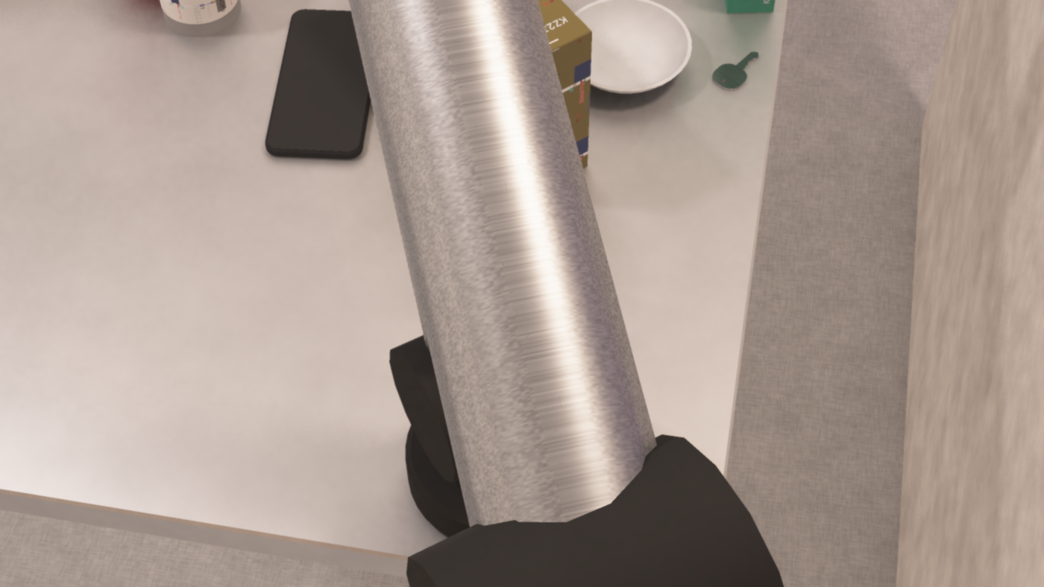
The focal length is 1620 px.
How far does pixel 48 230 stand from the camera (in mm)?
1221

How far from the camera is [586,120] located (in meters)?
1.21

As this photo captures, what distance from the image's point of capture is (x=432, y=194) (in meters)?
0.56

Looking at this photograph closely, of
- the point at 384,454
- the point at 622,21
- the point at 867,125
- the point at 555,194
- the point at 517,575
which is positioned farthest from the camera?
the point at 867,125

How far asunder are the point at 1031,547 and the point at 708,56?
18.39 inches

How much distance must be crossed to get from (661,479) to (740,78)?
82.4cm

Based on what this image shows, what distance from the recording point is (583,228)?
0.56 m

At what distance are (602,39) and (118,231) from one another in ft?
1.37

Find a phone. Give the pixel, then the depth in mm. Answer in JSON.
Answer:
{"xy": [320, 89], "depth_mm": 1293}

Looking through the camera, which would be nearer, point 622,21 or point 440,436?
point 440,436

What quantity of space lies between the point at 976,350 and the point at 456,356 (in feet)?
4.00

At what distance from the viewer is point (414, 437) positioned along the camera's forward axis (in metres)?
1.07

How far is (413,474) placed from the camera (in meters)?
1.05

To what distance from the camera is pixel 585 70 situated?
1.16 metres

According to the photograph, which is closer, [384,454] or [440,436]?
[440,436]

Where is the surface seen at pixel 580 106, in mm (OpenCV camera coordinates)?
(43, -138, 1190)

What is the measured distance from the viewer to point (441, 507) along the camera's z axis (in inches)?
40.98

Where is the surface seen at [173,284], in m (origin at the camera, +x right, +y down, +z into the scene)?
(-0.256, -0.006, 1.190)
